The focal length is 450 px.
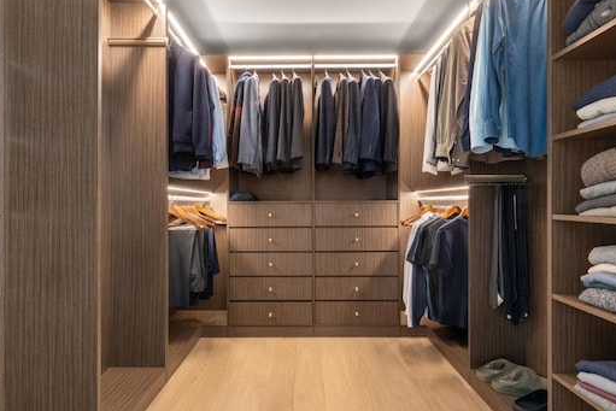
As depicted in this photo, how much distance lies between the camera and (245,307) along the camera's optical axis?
3.53m

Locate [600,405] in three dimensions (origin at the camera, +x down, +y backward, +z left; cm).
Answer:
(64, -147, -94)

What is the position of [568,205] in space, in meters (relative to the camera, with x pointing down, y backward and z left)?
(0.00, -1.73, -0.98)

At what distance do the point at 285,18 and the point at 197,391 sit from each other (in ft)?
8.39

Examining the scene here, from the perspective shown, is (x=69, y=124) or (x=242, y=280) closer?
(x=69, y=124)

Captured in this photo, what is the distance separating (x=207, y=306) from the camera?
13.2 feet

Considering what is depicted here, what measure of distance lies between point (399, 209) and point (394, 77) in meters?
1.07

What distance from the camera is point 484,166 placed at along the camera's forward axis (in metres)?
2.52

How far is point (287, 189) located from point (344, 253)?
0.81 m

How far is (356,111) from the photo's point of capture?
3.51 metres

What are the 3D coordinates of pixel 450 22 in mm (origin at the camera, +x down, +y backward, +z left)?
(-1357, -3379, -1051)

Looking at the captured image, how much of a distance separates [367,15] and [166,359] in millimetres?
2650

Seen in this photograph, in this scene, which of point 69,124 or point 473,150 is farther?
point 473,150

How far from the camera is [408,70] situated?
3.84 meters

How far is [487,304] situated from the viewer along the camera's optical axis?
255cm

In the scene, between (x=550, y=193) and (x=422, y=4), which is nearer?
(x=550, y=193)

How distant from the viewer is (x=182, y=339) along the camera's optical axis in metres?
3.13

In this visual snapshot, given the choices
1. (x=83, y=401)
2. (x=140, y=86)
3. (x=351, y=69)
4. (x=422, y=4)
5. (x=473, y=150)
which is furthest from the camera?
(x=351, y=69)

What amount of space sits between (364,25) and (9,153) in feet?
8.51

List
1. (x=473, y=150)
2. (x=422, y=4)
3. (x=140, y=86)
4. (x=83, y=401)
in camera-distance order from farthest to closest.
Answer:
(x=422, y=4) → (x=140, y=86) → (x=473, y=150) → (x=83, y=401)

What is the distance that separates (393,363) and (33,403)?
2.05 metres

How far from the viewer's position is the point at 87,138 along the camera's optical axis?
1689 mm

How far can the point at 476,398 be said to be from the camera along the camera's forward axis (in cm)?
239
